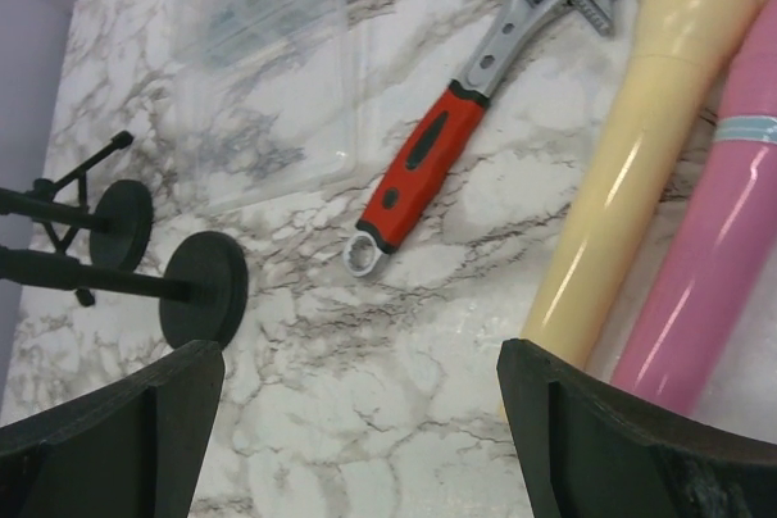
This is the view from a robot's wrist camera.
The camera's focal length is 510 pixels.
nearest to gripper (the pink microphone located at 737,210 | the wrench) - the pink microphone
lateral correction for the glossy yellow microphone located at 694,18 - right
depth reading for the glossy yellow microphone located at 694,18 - 19.9 centimetres
